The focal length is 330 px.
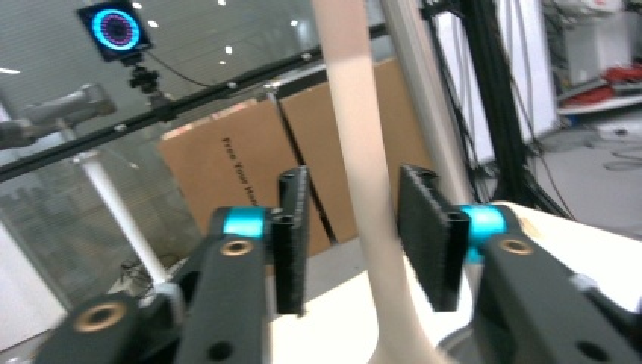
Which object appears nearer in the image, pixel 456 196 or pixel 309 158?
pixel 456 196

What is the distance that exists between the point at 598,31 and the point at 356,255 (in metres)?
2.104

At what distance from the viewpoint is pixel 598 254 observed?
0.356 metres

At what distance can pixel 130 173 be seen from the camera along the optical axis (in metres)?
2.439

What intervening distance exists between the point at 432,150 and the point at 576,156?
2.140m

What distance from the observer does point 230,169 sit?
1712 millimetres

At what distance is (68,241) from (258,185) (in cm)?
167.8

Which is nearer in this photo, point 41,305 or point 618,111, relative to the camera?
point 618,111

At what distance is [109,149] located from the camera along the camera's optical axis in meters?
2.377

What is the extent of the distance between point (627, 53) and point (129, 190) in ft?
11.856

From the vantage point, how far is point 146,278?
214.3cm

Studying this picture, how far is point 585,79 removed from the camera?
2.285 meters

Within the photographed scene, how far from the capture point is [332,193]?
185.5 cm

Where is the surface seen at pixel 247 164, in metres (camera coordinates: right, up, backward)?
(-0.388, 0.086, -1.728)

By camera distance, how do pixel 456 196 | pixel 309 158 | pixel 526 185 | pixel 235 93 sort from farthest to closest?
pixel 309 158 > pixel 526 185 > pixel 235 93 > pixel 456 196

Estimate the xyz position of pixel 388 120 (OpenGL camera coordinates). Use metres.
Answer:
(0.350, 0.316, -1.726)

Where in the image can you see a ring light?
(118, 28)

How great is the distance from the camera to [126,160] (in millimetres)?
2414
